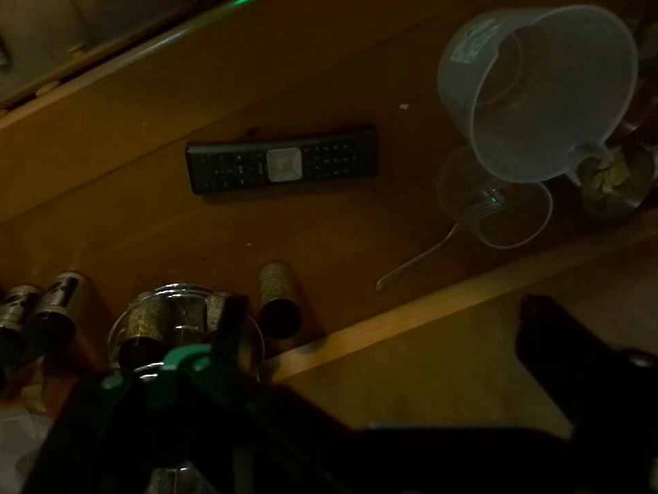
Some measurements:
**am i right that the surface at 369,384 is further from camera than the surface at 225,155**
Yep.

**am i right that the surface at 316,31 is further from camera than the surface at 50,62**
Nope.

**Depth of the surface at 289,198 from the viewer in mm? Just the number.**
548

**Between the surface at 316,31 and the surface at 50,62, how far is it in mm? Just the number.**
1065

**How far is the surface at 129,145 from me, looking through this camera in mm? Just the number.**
488

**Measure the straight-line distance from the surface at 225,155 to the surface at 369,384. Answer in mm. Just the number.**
297

